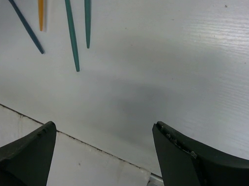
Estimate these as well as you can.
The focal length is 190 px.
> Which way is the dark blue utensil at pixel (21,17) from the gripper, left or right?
Relative to the end effector, the dark blue utensil at pixel (21,17) falls on the left.
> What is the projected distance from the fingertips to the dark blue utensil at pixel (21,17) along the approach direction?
Moving straight along its axis, the tool tip reaches the level of the dark blue utensil at pixel (21,17) after 25.2 cm.
